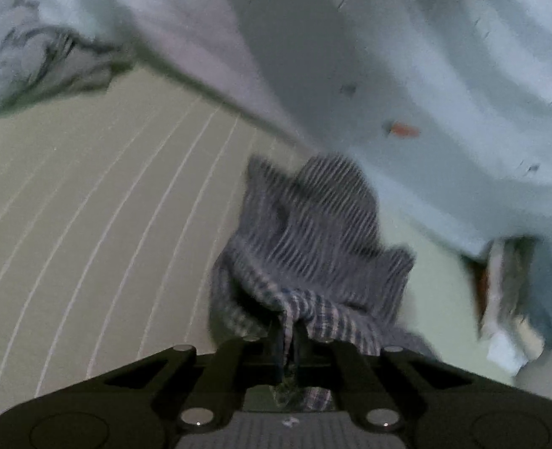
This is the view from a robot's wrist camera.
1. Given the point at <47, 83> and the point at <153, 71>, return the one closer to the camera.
the point at <47, 83>
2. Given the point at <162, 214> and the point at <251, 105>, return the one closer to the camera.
the point at <162, 214>
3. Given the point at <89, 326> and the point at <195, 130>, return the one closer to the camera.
the point at <89, 326>
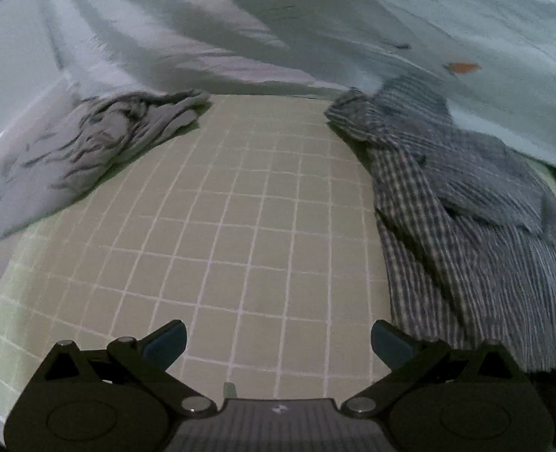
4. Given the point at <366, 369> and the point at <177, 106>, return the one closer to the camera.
the point at <366, 369>
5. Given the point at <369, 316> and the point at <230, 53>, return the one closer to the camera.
the point at <369, 316>
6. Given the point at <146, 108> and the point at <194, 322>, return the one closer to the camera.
the point at <194, 322>
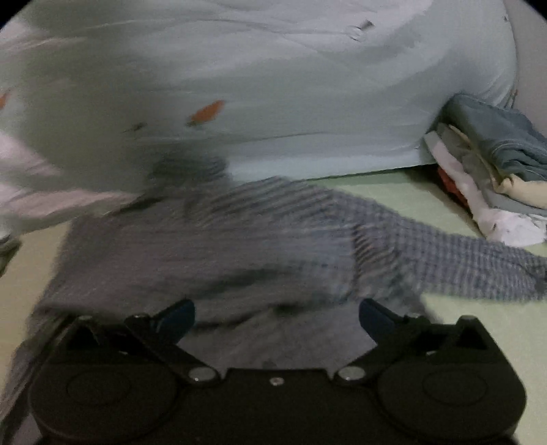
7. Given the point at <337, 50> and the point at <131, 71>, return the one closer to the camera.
the point at <131, 71>
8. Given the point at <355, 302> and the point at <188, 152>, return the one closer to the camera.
the point at <355, 302>
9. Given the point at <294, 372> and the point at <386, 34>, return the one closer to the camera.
the point at <294, 372>
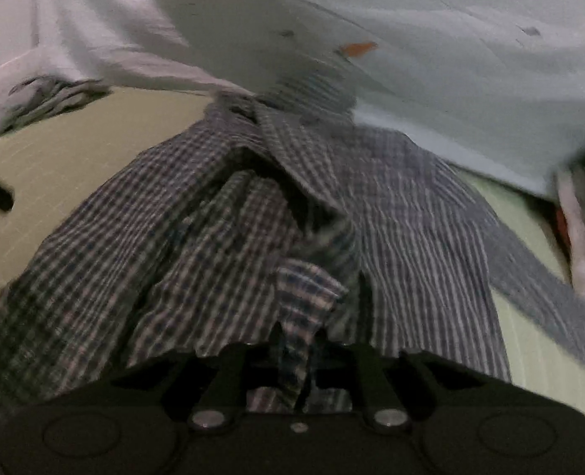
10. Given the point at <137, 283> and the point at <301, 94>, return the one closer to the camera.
the point at <137, 283>
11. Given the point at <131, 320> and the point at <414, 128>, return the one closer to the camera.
the point at <131, 320>
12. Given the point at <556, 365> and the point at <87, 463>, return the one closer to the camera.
the point at <87, 463>
